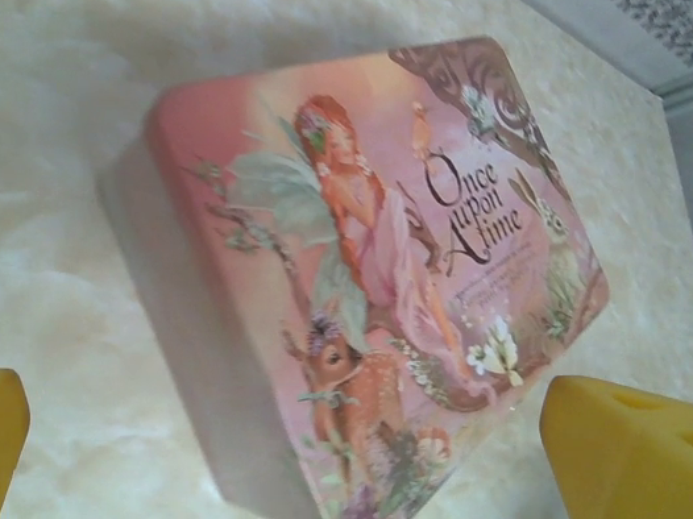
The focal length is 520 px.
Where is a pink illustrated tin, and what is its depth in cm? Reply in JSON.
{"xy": [395, 272], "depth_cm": 21.8}
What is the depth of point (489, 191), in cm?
27.1
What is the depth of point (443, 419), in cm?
21.1
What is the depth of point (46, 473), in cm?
20.2
